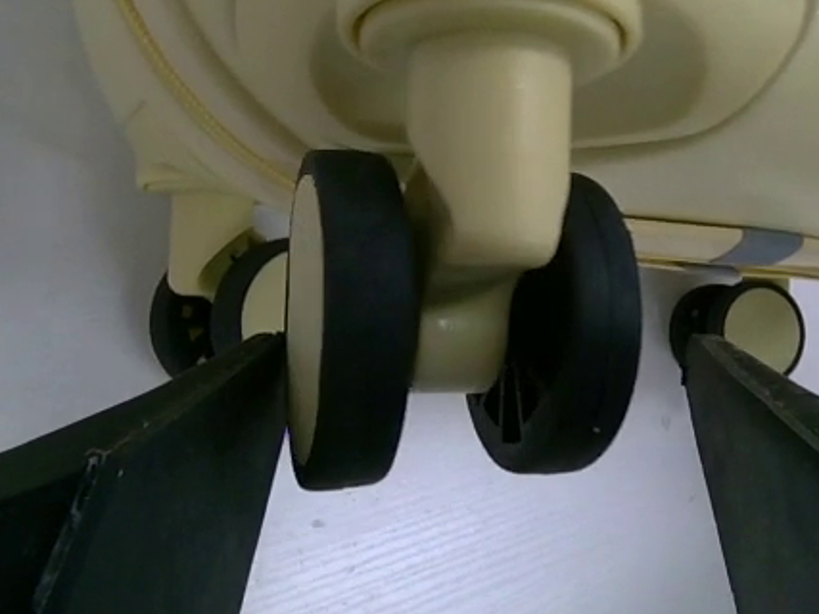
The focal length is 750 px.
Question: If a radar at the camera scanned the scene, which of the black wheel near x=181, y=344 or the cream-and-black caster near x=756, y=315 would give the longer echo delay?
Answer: The cream-and-black caster.

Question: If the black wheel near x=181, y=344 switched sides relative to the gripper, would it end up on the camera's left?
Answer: No.

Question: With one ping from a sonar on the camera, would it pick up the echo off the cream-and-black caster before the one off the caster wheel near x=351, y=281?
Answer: No.

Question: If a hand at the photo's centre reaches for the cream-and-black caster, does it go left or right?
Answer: Right.

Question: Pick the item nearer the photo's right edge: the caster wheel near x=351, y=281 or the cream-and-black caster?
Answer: The cream-and-black caster.

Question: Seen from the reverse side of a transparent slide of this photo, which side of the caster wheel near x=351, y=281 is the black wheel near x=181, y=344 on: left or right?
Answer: Right.

